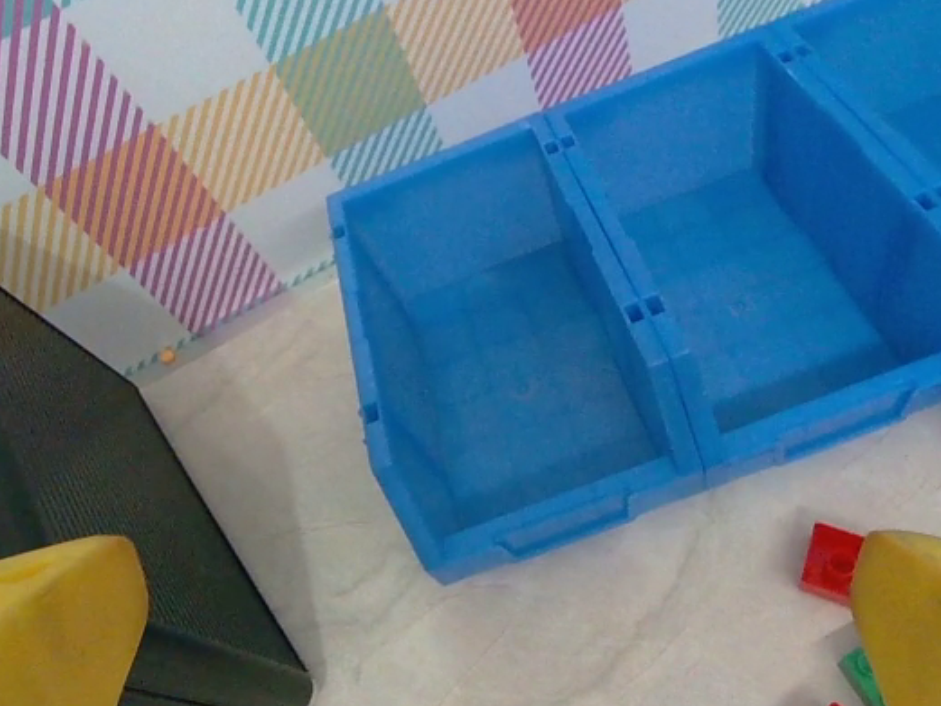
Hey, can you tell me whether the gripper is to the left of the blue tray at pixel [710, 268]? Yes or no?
Yes.
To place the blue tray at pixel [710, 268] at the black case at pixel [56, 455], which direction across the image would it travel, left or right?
Left.
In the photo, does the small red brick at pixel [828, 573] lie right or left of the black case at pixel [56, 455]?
Right.
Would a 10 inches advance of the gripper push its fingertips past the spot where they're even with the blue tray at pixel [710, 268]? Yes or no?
No.
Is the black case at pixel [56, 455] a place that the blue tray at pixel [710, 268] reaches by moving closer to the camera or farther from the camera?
Closer.
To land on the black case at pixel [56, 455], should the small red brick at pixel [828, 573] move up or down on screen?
Up.
